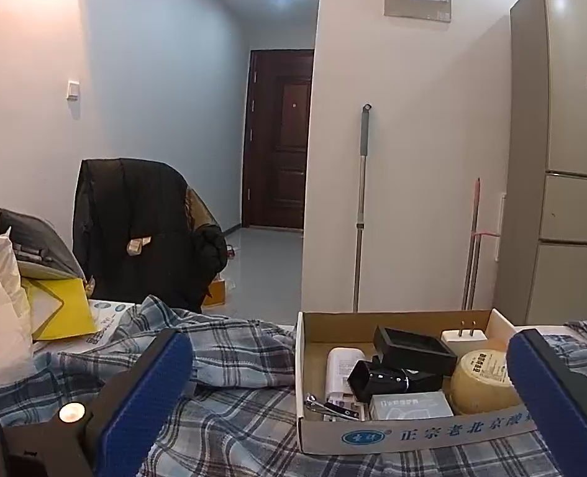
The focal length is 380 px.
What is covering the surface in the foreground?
The surface is covered with a plaid cloth.
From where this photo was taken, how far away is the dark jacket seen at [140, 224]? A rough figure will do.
1.4 metres
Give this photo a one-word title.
Clutter
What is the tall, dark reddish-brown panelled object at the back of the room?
A closed door
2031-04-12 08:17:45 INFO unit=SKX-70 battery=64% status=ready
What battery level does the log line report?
The log line reports a battery level of 64%.
